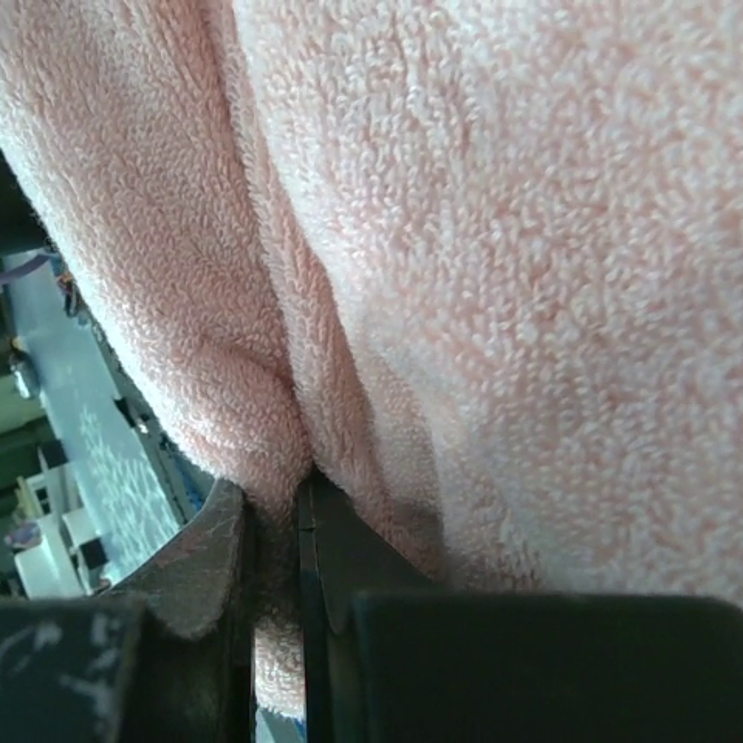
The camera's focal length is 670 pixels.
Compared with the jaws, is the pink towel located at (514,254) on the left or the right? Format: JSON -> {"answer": "right"}
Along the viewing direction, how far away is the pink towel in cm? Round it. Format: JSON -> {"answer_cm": 7}
